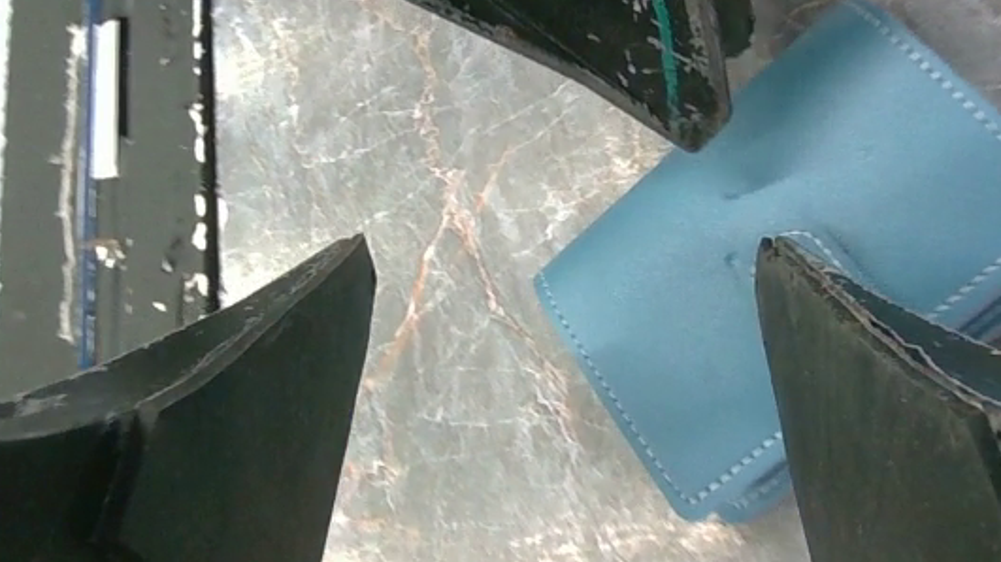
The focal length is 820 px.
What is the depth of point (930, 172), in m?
0.165
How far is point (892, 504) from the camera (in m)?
0.086
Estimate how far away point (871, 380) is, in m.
0.092
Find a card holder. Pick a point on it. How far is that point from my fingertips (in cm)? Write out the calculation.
Where the fingertips would meet: pixel (562, 255), depth ≈ 15.0 cm
Card holder: pixel (866, 161), depth ≈ 17.1 cm
Forward = object depth - fingertip depth = 17.1 - 15.0 = 2.1 cm
Right of the fingertips ≈ 6.4 cm
Down from the fingertips ≈ -1.7 cm
Total distance = √(forward² + right² + down²) = √(2.1² + 6.4² + (-1.7)²) = 6.9 cm
